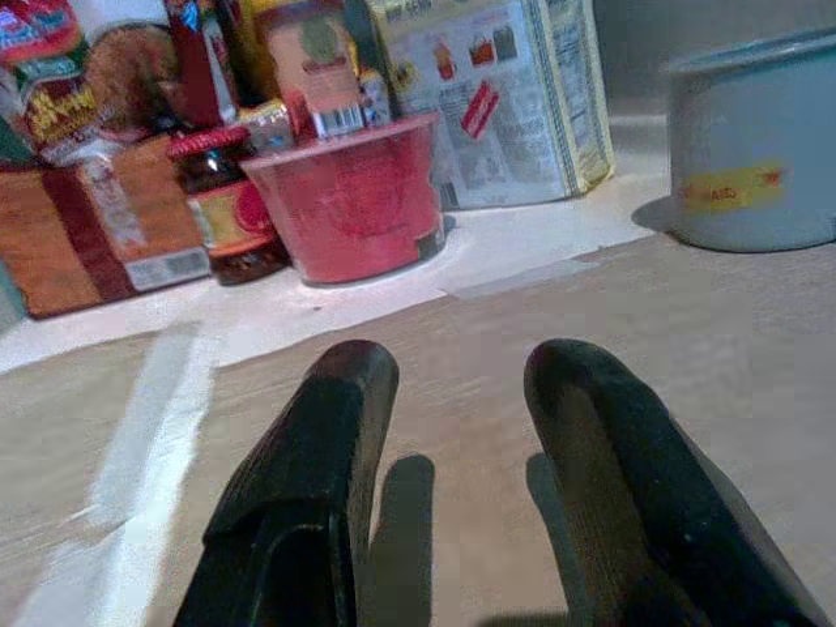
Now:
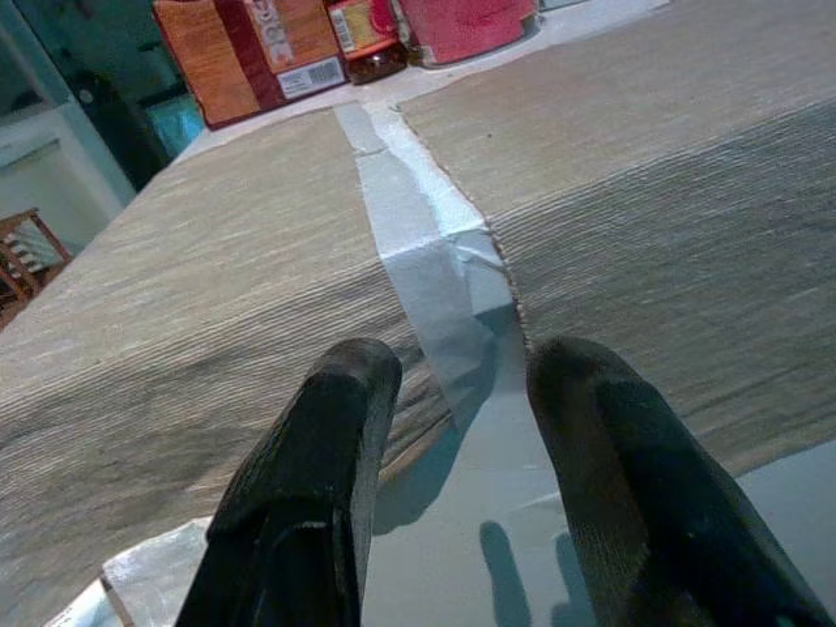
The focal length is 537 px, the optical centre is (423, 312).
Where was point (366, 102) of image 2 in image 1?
[200, 335]
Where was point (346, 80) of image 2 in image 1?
[212, 274]
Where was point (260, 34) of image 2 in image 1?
[103, 217]
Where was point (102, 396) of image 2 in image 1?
out of view
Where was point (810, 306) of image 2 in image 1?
out of view
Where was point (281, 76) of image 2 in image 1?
[130, 264]
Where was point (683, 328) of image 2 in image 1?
out of view
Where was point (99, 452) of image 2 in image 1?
out of view
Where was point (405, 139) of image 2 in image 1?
[164, 499]
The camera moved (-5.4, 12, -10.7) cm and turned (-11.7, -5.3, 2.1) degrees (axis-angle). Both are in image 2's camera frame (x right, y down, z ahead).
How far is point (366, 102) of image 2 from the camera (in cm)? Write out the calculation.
Same point in image 1: (200, 335)
Lens distortion: small
Without the rotation = (200, 335) rotated by (11.7, 5.3, -2.1) degrees = (253, 233)
Parallax in y = 233 − 102 = 131 px
Pixels from centre = 233 − 312 = -79 px
Depth = (focal length × move down − pixels from centre × move ahead) ÷ parallax = (537 × 12 − (-79) × (-10.7)) ÷ 131 = (6444 − 845.3) ÷ 131 = 5598.7 ÷ 131 = 42.7 cm
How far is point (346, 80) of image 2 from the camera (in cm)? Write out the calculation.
Same point in image 1: (212, 274)
Lens distortion: small
Without the rotation = (212, 274) rotated by (11.7, 5.3, -2.1) degrees = (258, 171)
Parallax in y = 171 − 80 = 91 px
Pixels from centre = 171 − 312 = -141 px
Depth = (focal length × move down − pixels from centre × move ahead) ÷ parallax = (537 × 12 − (-141) × (-10.7)) ÷ 91 = (6444 − 1508.7) ÷ 91 = 4935.3 ÷ 91 = 54.2 cm
